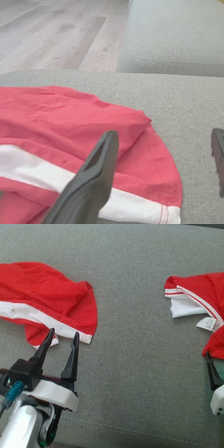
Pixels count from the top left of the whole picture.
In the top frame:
please estimate depth for point 106,113
(in inches) 9.8 inches.
What's the depth of the grey seat at 192,33 in this frame in inches? 26.7 inches.
depth check: point 167,39 vs point 165,93, which is farther Point 167,39.
Depth check: is point 105,20 in front of point 27,48 from the camera's point of view? True or false? False.
